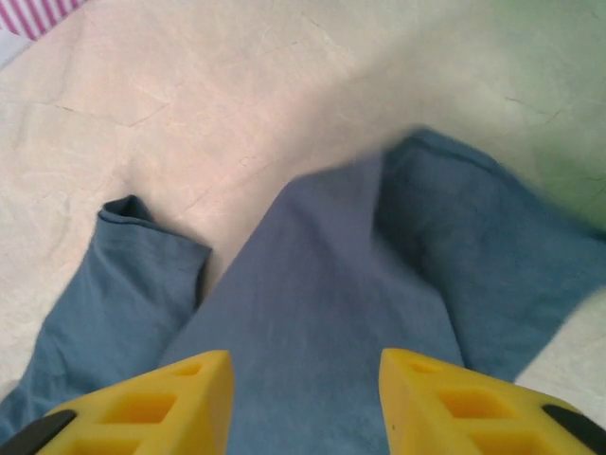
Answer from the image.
How far forward must the end effector still travel before its fingertips come level with the blue cloth at [415, 246]?
a) 9.9 centimeters
b) 6.9 centimeters
-> a) 9.9 centimeters
How big is the sideways gap from the hand to the blue cloth at [415, 246], and which way?
a) 5.8 centimeters to the left
b) 5.8 centimeters to the right
-> b) 5.8 centimeters to the right
